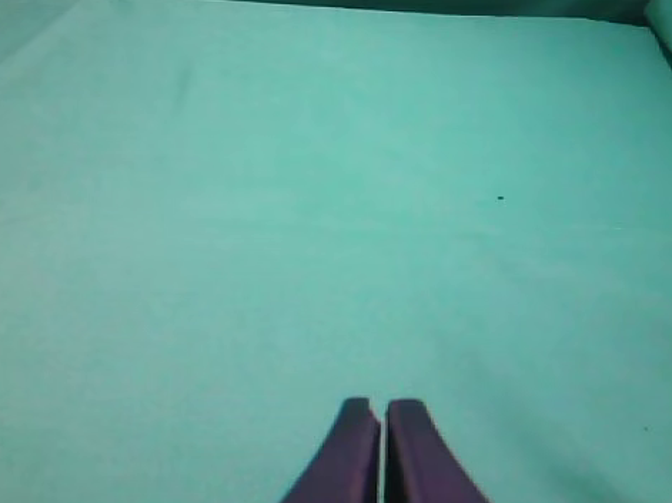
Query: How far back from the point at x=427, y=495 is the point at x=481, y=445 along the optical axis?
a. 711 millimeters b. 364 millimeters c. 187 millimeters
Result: c. 187 millimeters
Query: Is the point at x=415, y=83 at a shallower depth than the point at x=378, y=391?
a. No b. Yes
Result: a. No
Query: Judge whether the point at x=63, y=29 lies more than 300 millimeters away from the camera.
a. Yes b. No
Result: a. Yes
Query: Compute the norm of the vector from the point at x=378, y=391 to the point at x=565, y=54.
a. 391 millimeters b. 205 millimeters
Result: a. 391 millimeters
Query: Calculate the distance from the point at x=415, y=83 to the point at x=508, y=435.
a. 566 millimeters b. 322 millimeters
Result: b. 322 millimeters
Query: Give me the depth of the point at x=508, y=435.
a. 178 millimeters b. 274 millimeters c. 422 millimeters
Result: b. 274 millimeters
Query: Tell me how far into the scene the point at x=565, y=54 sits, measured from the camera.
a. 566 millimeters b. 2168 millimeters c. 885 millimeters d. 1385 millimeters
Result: a. 566 millimeters
